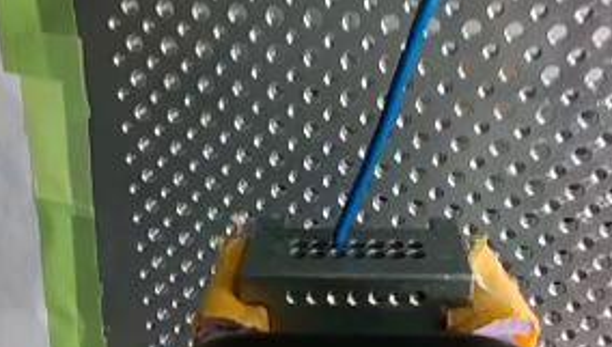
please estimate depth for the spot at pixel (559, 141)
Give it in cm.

about 32.1 centimetres

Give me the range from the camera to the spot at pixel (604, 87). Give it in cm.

about 30.5 centimetres

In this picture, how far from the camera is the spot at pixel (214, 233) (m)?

about 0.399 metres

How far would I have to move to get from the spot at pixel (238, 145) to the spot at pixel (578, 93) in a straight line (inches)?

about 7.2 inches

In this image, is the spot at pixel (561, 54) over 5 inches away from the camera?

yep

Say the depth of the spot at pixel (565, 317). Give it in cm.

about 36.0 centimetres

